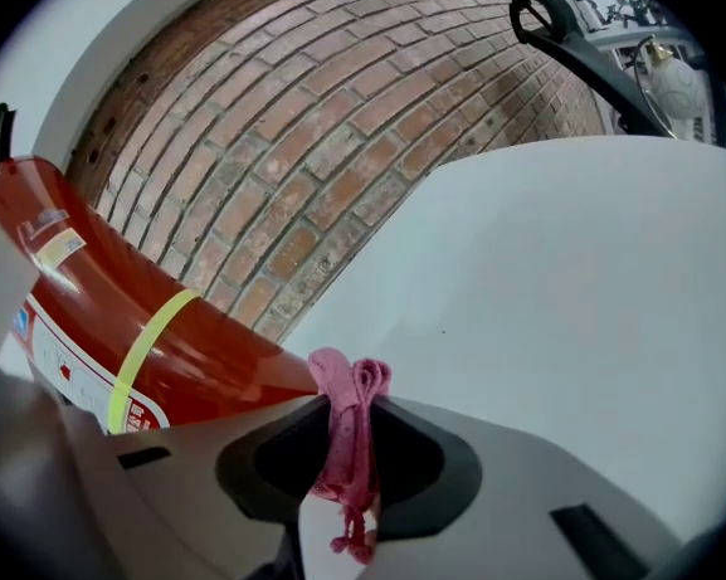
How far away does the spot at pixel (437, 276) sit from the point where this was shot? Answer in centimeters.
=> 18 cm
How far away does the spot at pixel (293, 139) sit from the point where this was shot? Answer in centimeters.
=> 28 cm
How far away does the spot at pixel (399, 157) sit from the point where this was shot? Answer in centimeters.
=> 34 cm
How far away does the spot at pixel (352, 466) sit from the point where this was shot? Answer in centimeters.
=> 8 cm
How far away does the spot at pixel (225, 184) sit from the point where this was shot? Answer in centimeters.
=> 27 cm
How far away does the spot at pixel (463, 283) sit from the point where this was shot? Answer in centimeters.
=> 15 cm
